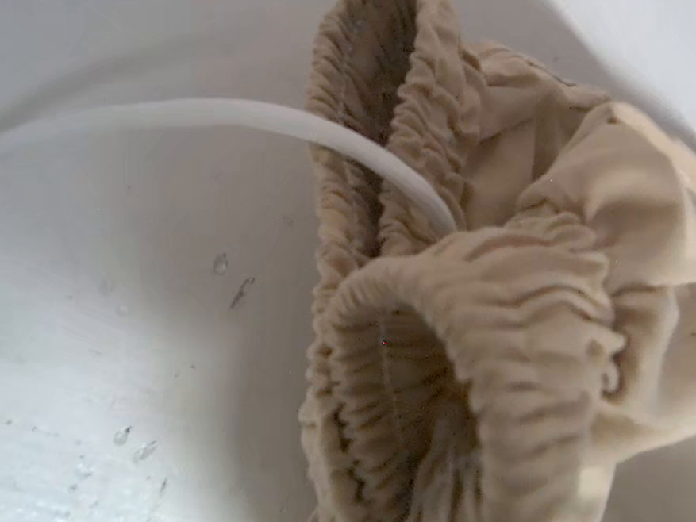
[request] What's the depth to pixel x=223, y=519? I need it in mm.
[reply] Close to 169 mm.
[request] Depth-wise, which is further back, pixel x=190, y=318 or pixel x=5, y=84?
[reply] Pixel x=190, y=318 is the farther one.
[request] How far does pixel x=684, y=17 sit from pixel x=146, y=34? I need it in mm.
[reply] Straight line: 262 mm.
[request] Which has the larger distance to the camera, pixel x=146, y=34 or pixel x=684, y=17?
[reply] Pixel x=684, y=17 sits farther back.
[request] How far is pixel x=175, y=179 from me, looking through this camera? I need it in mm.
[reply] 148 mm or so.
[request] how far is it pixel x=190, y=318 to pixel x=223, y=519
I need it in mm.
[reply] Around 59 mm, point to point.
[request] please estimate depth for pixel x=215, y=269
I need it in mm.
[reply] 157 mm, roughly.
